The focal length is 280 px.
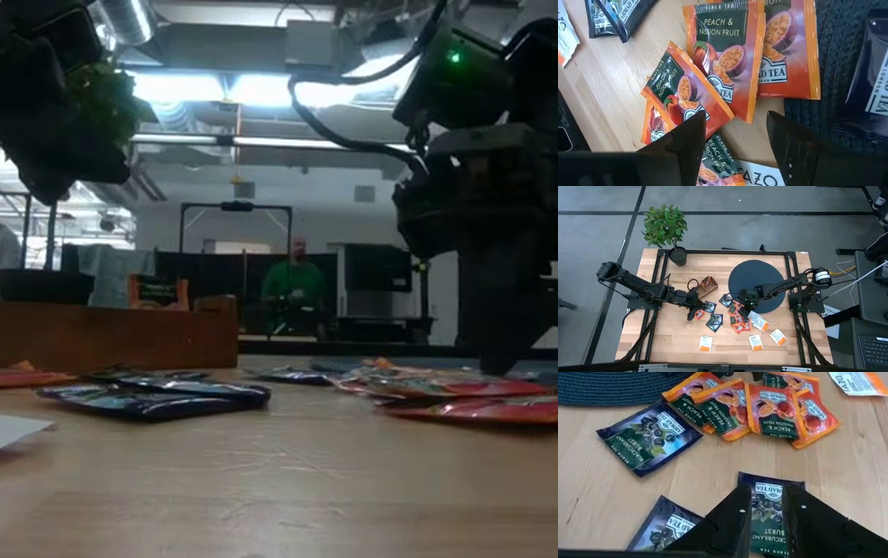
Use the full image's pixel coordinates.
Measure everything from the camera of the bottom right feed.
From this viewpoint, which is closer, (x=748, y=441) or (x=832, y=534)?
(x=832, y=534)

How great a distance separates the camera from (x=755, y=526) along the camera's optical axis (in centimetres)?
23.3

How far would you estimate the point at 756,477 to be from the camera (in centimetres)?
26.4

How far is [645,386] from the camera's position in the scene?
305 millimetres

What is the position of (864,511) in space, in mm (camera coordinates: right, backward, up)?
(137, -270, -45)

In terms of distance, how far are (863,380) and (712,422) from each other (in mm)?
257

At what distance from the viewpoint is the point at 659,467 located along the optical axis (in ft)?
0.827

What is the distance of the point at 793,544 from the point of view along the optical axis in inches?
3.44

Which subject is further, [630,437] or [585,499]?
[630,437]

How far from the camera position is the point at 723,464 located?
269 millimetres

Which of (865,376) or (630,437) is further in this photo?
(865,376)

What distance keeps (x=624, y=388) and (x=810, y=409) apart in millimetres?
211

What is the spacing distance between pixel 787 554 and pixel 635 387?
8.91 inches

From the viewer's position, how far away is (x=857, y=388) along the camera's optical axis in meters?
0.380

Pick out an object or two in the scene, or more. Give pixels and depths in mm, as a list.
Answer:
- dark sachet [767,516]: 240 mm

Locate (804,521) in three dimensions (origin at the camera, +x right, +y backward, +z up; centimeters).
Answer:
(2.2, -7.6, -1.5)

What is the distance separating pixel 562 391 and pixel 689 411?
0.126 metres

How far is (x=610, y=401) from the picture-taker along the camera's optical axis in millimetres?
282
